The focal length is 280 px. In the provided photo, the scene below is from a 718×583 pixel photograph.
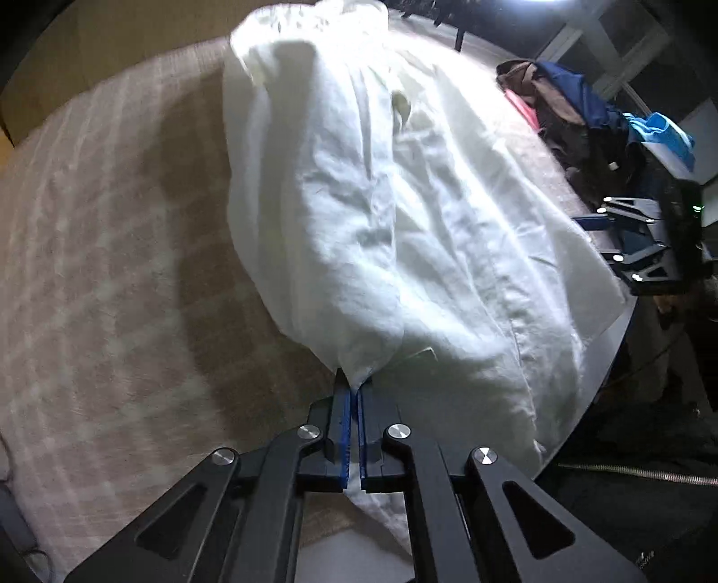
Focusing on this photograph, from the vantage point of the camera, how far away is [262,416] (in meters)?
0.134

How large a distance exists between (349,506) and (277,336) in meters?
0.111

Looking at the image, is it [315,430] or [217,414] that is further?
[217,414]

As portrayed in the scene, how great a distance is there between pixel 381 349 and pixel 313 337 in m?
0.026

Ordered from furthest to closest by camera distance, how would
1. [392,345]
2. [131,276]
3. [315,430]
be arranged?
1. [131,276]
2. [392,345]
3. [315,430]

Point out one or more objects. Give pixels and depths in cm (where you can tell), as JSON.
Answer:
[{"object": "shirt", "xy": [351, 202], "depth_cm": 10.7}, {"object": "plaid cloth", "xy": [112, 269]}]

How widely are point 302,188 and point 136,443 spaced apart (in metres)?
0.168

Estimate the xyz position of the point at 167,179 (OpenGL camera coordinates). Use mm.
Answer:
(-137, 90, -155)

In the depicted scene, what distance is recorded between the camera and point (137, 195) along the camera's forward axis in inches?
5.66

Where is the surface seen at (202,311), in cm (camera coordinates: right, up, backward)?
(-8.5, -0.5, -13.9)

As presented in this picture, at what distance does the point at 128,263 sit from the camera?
132mm

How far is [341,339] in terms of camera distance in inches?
3.75

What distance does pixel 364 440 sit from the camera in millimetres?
69

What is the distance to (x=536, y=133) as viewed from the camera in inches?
12.53

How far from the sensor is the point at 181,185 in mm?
157

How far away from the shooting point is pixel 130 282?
13.0 cm

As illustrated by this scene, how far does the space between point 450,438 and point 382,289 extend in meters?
0.084

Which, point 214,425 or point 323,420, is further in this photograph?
point 214,425
